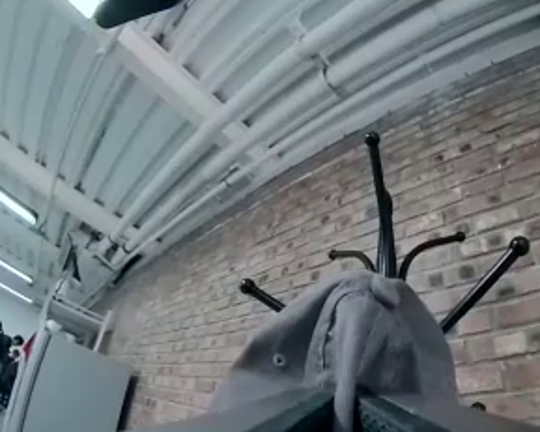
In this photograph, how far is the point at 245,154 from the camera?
156.6cm

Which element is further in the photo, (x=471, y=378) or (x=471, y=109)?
(x=471, y=109)

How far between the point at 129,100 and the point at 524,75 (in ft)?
7.337

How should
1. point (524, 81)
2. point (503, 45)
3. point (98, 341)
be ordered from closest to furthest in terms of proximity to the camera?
point (524, 81)
point (503, 45)
point (98, 341)

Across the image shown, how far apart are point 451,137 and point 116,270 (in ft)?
11.445

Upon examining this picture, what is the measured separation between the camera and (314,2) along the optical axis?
1222mm

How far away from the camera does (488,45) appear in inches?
35.59

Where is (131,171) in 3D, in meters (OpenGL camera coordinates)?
(-1.208, 0.394, -2.460)

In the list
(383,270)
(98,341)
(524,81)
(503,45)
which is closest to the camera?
(383,270)

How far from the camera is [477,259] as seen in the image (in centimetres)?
51.9

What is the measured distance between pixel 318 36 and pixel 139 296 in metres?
2.361

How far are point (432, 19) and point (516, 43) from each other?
0.454 meters

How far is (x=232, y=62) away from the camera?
1.575 metres

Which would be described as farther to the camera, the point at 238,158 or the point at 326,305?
the point at 238,158

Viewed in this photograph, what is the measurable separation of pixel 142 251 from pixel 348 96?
2636mm

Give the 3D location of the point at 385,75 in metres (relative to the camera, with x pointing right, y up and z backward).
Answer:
(0.457, 0.604, -1.062)

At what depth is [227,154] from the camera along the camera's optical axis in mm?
1562

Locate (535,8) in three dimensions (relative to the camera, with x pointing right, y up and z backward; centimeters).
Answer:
(90.2, 81.9, -62.4)

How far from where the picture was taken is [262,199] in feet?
5.277

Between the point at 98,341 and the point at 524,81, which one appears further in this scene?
the point at 98,341

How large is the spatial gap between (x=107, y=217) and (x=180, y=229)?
1.229m

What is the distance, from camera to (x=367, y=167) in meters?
1.057

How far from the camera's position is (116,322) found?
2566 mm
